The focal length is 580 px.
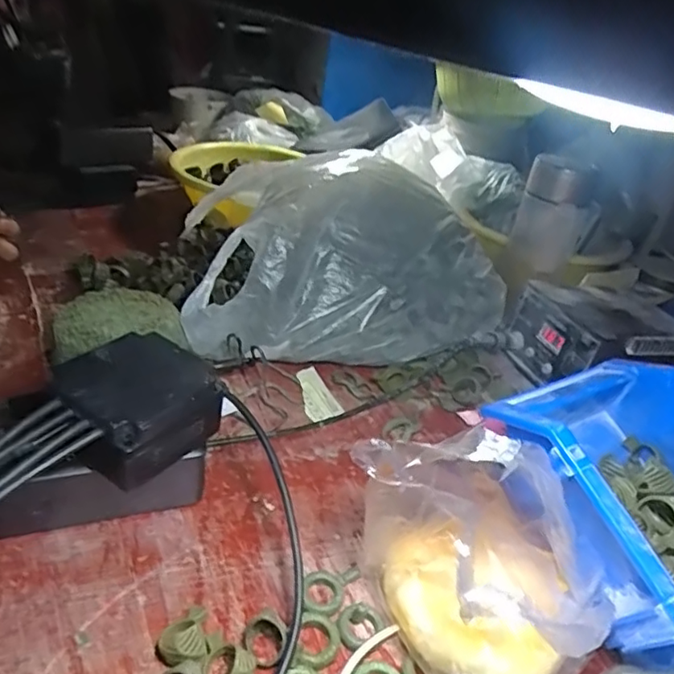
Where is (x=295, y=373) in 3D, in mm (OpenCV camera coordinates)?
(-39, 35, 549)

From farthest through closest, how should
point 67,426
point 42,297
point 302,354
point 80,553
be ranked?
point 42,297
point 302,354
point 80,553
point 67,426

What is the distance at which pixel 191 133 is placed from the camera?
1.10 metres

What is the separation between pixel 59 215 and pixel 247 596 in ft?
1.88

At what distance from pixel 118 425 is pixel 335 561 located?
0.17m

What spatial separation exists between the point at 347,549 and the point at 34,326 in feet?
1.19

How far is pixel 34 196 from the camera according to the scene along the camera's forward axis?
3.080 ft

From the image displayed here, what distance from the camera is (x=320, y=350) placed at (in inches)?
20.91

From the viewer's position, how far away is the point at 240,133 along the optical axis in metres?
1.01

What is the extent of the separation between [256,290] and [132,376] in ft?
0.57

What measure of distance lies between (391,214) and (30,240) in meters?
0.43

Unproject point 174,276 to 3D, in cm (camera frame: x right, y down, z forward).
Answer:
(-17.1, -6.4, 60.7)

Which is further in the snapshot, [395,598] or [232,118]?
[232,118]

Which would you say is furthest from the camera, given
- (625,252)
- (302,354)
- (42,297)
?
(625,252)

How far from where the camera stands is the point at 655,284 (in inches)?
29.56

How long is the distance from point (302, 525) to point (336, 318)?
193 millimetres

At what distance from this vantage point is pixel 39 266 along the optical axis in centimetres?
61.6

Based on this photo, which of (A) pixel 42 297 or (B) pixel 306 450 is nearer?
(B) pixel 306 450

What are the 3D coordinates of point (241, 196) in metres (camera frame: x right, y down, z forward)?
(-0.117, -0.173, 0.713)

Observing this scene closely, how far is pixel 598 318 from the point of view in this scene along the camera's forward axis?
1.807ft

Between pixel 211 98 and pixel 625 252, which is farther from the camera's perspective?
pixel 211 98

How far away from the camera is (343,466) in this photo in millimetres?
452

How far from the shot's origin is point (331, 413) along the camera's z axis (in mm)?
499
